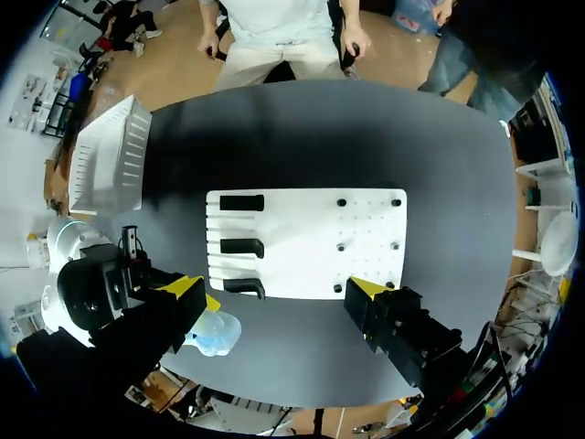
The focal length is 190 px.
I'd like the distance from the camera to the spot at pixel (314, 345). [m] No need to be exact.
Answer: 0.27 metres
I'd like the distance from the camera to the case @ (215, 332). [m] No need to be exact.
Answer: 0.10 metres
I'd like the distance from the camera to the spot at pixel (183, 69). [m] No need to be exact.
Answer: 1.12 metres
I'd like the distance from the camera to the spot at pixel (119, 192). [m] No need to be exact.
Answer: 0.25 metres
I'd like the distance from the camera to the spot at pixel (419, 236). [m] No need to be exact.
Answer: 0.24 metres
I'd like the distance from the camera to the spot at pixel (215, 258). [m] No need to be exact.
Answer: 0.28 metres
